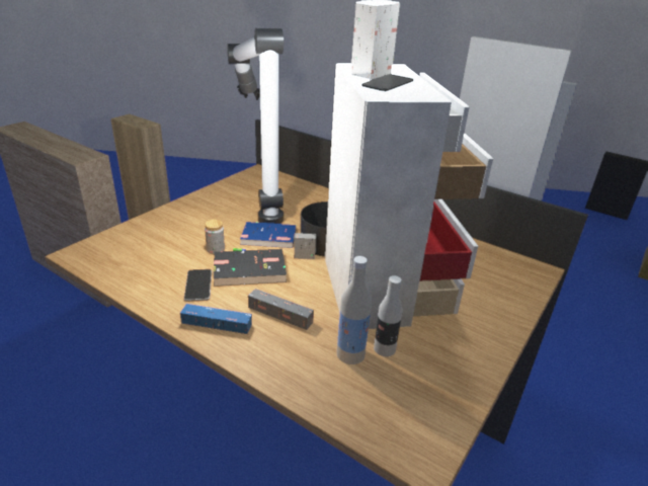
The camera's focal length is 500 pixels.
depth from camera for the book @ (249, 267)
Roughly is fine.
Approximately 160 cm.
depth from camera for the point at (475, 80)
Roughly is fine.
Approximately 252 cm.
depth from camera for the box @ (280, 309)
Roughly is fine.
Approximately 141 cm.
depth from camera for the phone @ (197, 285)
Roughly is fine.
Approximately 154 cm.
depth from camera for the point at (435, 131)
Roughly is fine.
Approximately 113 cm.
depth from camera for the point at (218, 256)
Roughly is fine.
Approximately 165 cm.
